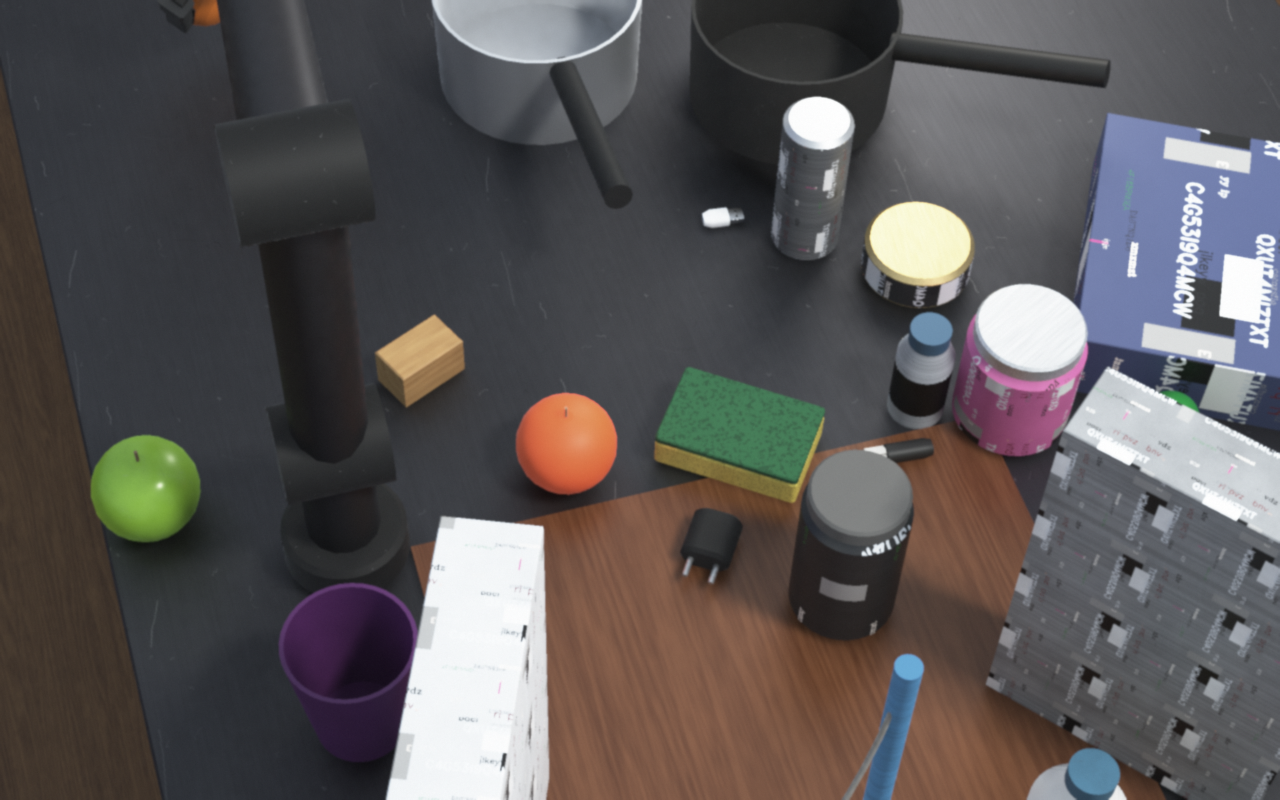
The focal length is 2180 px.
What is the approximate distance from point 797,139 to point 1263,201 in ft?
1.220

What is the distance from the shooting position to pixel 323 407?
1343 mm

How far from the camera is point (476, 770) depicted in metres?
1.108

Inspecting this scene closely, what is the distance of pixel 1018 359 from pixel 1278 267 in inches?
10.02

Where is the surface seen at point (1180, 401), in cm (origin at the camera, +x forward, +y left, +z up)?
(158.5, -39.3, -0.1)

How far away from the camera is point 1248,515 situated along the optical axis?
3.991 feet

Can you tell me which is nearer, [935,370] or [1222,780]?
[1222,780]

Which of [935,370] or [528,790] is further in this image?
[935,370]

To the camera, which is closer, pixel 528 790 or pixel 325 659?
pixel 528 790

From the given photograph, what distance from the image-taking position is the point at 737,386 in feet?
5.240

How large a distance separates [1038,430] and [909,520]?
19.2 cm

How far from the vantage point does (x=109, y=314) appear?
5.463 ft

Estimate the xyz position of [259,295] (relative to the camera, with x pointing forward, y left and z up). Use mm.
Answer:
(1679, 293, 80)

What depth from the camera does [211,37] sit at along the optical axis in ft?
6.055

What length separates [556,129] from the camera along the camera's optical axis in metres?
1.768

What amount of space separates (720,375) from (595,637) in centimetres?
24.7

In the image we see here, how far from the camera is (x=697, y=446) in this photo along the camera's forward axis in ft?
5.132

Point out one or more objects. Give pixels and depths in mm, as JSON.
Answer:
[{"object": "plug", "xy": [711, 541], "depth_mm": 1525}, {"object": "block", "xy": [420, 360], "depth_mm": 1601}]
